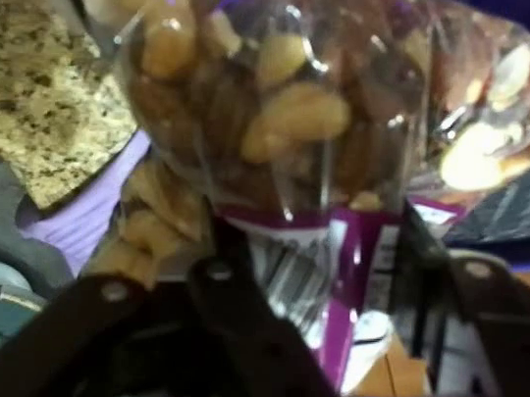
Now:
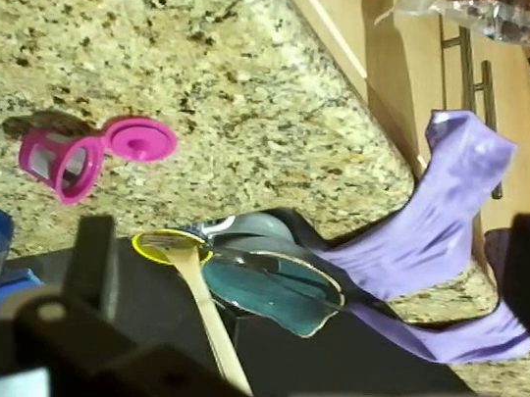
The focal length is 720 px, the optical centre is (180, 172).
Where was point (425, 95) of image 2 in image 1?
hidden
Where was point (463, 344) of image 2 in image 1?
hidden
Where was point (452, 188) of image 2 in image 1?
hidden
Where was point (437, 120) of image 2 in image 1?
hidden
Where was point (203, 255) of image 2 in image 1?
out of view
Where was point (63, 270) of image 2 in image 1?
out of view
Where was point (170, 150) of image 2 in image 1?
out of view
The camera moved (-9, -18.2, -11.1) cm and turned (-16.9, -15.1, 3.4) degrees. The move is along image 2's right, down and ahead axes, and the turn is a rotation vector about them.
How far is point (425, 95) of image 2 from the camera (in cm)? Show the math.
Same point in image 1: hidden, so can't triangulate
Depth ≈ 72.7 cm
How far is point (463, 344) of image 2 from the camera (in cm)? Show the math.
Same point in image 1: hidden, so can't triangulate
Depth ≈ 73.1 cm
